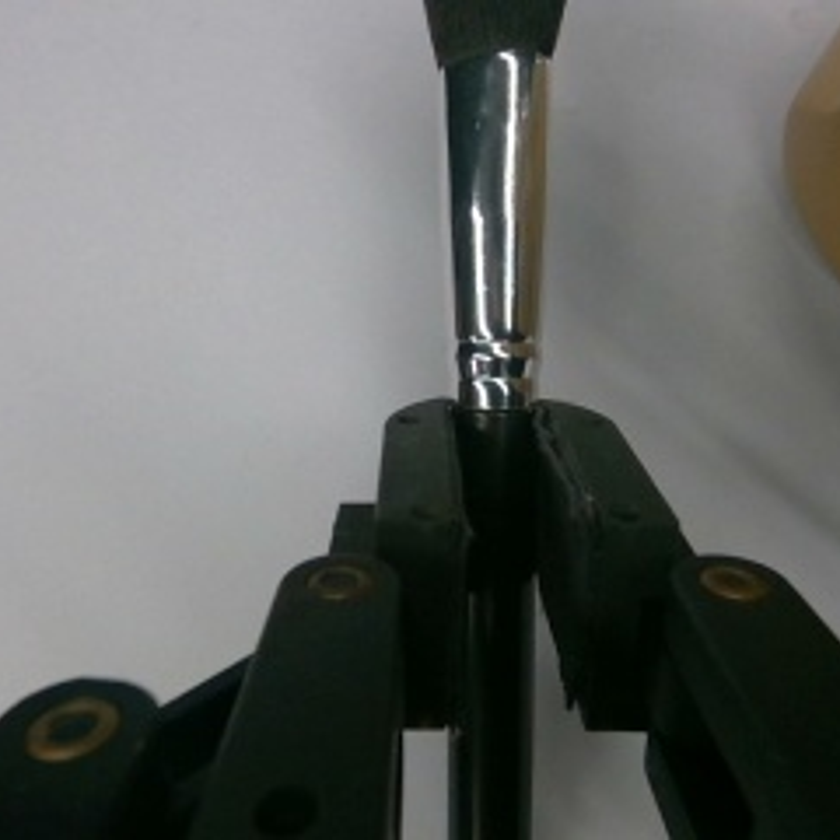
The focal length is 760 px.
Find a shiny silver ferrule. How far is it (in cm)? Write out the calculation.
Position in the image: (495, 82)
Edge pixels: (495, 54), (495, 407)
Apparent size = 407 - 54 = 353 px
Physical size ≈ 3.9 cm
Distance = focal length × physical size / apparent size = 760 × 3.9 / 353 = 8.4 cm
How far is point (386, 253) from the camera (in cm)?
13.9
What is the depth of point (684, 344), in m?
0.127
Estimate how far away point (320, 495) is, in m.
0.135
